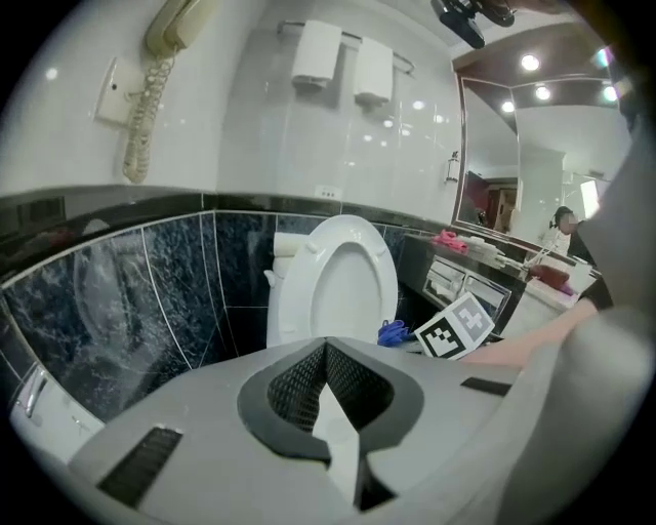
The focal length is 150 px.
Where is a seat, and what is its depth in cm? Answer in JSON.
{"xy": [338, 271], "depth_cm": 42.3}
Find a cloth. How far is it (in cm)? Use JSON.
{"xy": [394, 330], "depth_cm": 29.8}
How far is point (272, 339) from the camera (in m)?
0.503
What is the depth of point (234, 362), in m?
0.068
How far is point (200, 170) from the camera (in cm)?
32.6
